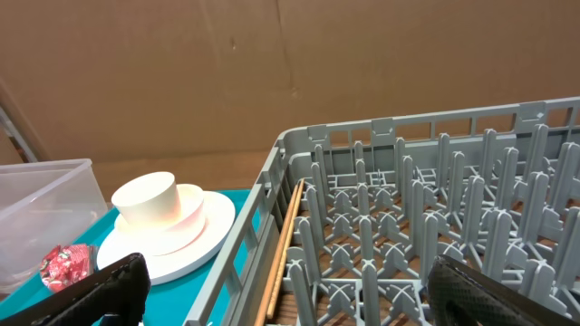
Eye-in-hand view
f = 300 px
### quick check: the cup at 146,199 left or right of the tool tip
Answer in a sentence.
To center on the cup at 146,199, the arm must translate left.

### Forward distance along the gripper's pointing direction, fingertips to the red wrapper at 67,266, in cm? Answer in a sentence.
Along the tool axis, the red wrapper at 67,266 sits beyond the tool tip by 21.1cm.

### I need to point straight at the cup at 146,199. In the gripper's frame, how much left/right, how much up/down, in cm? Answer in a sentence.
The alignment correction needed for the cup at 146,199 in gripper coordinates is 17.2cm to the left and 11.7cm down.

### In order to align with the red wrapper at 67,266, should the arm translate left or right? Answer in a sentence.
In this image, the red wrapper at 67,266 sits on the gripper's left.

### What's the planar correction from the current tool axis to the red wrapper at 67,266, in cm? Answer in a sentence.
To center the red wrapper at 67,266 on the tool axis, the gripper moves 28.5cm to the left and 20.8cm down.

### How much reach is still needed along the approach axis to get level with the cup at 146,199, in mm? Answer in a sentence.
The approach-axis offset between the TCP and the cup at 146,199 is 228mm.

